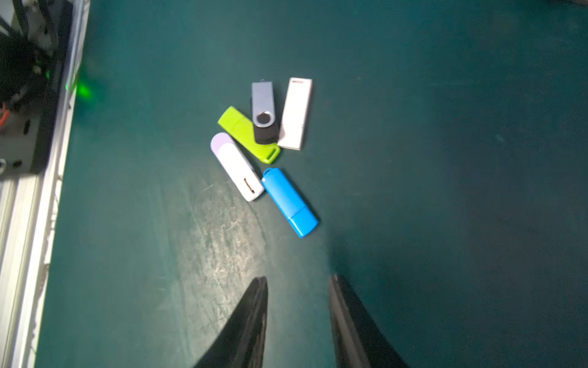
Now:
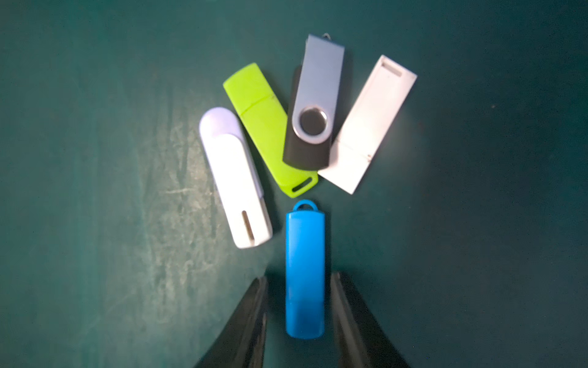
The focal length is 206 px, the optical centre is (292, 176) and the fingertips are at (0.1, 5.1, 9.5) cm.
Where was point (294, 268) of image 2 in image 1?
[279, 200]
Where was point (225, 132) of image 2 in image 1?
[224, 142]
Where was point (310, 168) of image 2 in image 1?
[271, 140]
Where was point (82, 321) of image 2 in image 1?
[168, 288]
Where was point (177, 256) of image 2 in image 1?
[215, 225]
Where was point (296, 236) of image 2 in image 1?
[271, 184]
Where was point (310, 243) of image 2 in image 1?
[281, 185]
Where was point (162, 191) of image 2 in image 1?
[199, 191]
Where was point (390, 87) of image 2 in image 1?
[300, 89]
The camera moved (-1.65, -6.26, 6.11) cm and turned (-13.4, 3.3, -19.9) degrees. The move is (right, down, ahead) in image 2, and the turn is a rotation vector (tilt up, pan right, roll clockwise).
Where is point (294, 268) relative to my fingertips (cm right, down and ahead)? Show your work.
Same point in image 1: (279, 200)
Lens distortion: small
Without the rotation = (279, 200) rotated by (13.4, -3.3, 19.9) degrees = (268, 145)
Shift in y = 145 - 268 = -123 px
Pixels from centre = 145 - 176 = -31 px
Depth = (focal length * move down - pixels from centre * move ahead) / shift = (206 * (-6.26) - (-31) * 6.11) / (-123) = (-1289.56 - (-189.41)) / (-123) = -1100.15 / (-123) = 8.9 cm
Right of the camera: about 0.1 cm
Down from the camera: about 3.7 cm
Offset = (right, down, depth) - fingertips = (0.1, 3.7, 8.9) - (0.1, 5.1, 9.5) = (0.0, -1.4, -0.6) cm
Would the fingertips close on that exact spot? maybe
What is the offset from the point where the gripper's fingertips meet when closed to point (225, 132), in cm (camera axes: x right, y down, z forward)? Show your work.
Same point in image 1: (224, 142)
Lens distortion: small
Without the rotation = (224, 142) rotated by (13.4, -3.3, 19.9) degrees = (231, 63)
Shift in y = 63 - 132 = -69 px
Pixels from centre = 63 - 176 = -113 px
Depth = (focal length * move down - pixels from centre * move ahead) / shift = (206 * (-6.26) - (-113) * 6.11) / (-69) = (-1289.56 - (-690.43)) / (-69) = -599.13 / (-69) = 8.7 cm
Right of the camera = (x - centre x) * depth / focal length = (225 - 292) * 8.7 / 206 = -2.8 cm
Down from the camera = (y - centre y) * depth / focal length = (132 - 176) * 8.7 / 206 = -1.9 cm
Offset = (right, down, depth) - fingertips = (-2.8, -1.9, 8.7) - (0.1, 5.1, 9.5) = (-2.9, -7.0, -0.8) cm
Would the fingertips close on that exact spot? no
